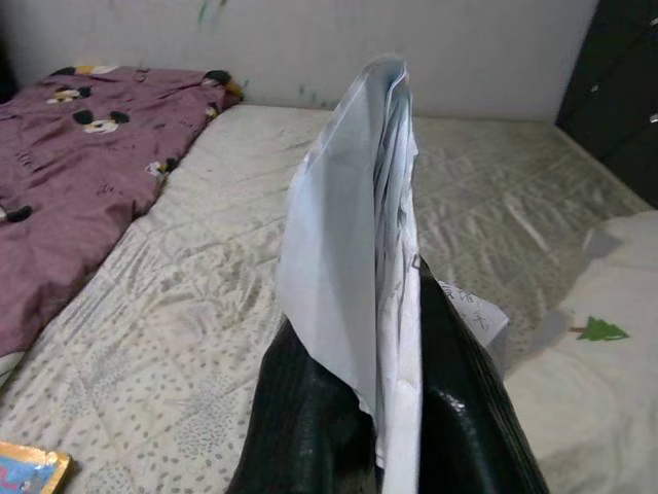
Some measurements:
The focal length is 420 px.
How far is the point at (403, 278) from me, looking through this camera? Reply in plain English. The point at (403, 278) sits 6.9 centimeters from the camera.
distance from camera to the point at (162, 222)? Reply in plain English. The range from the camera to the point at (162, 222) is 80.4 centimeters.
What's the z-distance of the point at (204, 213) from the camera? Reply in plain English. Looking through the camera, the point at (204, 213) is about 83.6 centimeters away.
Would you say the point at (79, 295) is behind the point at (25, 112), depth-wise, from the camera's view? No.
For my depth test, please say which of the point at (137, 389) and the point at (220, 74) is the farther object. Reply in plain English. Comparing the point at (137, 389) with the point at (220, 74), the object at greater depth is the point at (220, 74).
